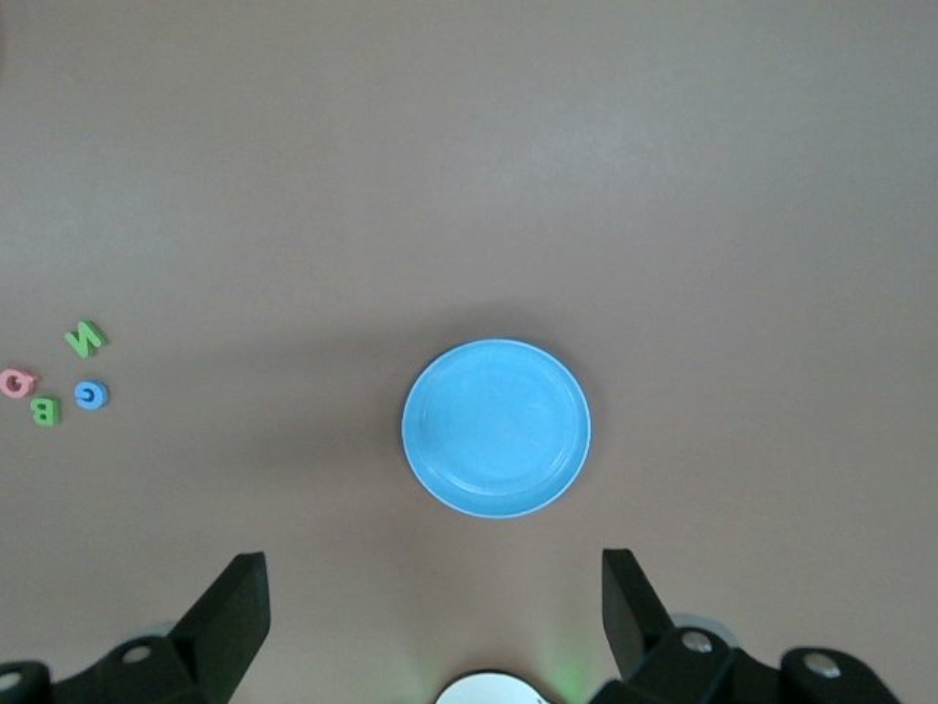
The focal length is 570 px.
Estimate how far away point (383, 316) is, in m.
0.599
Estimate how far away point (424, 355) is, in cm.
60.7
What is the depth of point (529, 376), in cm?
60.2
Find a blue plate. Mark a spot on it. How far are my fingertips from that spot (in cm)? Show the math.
Where the fingertips would meet: pixel (435, 560), depth ≈ 16.4 cm
Blue plate: pixel (494, 427), depth ≈ 61.6 cm
Forward = object depth - fingertip depth = 61.6 - 16.4 = 45.2 cm
Right of the fingertips ≈ 3.5 cm
Down from the fingertips ≈ 2.0 cm
Total distance = √(forward² + right² + down²) = √(45.2² + 3.5² + 2.0²) = 45.4 cm
